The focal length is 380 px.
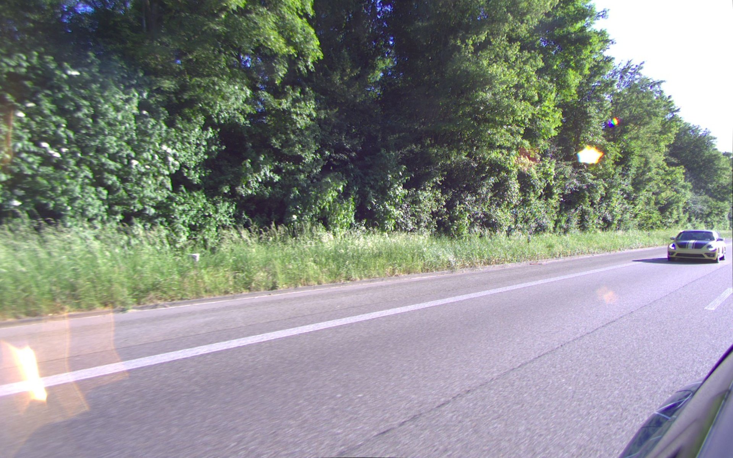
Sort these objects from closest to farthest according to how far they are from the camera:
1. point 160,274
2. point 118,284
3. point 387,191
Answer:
1. point 118,284
2. point 160,274
3. point 387,191

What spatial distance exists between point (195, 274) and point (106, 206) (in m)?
3.23

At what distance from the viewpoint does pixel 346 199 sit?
14.0 m

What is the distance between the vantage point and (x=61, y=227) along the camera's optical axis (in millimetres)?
7364

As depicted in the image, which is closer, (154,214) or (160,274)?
(160,274)

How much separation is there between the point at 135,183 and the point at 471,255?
10808mm

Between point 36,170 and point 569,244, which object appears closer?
point 36,170

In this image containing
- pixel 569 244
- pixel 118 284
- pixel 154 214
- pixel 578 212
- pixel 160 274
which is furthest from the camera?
pixel 578 212

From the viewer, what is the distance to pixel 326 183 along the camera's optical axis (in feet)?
42.0

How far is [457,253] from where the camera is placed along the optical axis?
1374 cm

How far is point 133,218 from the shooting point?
30.1ft

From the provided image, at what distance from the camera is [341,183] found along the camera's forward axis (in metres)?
14.1

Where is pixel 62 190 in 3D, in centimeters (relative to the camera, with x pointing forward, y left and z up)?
(832, 656, 73)

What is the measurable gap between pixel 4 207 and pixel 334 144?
9.45 meters

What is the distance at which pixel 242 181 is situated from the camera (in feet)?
37.2

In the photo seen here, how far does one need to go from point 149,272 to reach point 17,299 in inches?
73.9

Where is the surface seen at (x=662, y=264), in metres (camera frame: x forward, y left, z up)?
(15.42, -12.24, -1.55)

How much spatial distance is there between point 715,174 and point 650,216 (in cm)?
3643

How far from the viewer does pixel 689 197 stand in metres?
56.2

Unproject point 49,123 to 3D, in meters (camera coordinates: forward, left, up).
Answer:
(8.08, 6.67, 2.07)

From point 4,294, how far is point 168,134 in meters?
5.09

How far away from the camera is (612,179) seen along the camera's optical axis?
32.9m

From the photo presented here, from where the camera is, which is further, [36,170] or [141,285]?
[36,170]
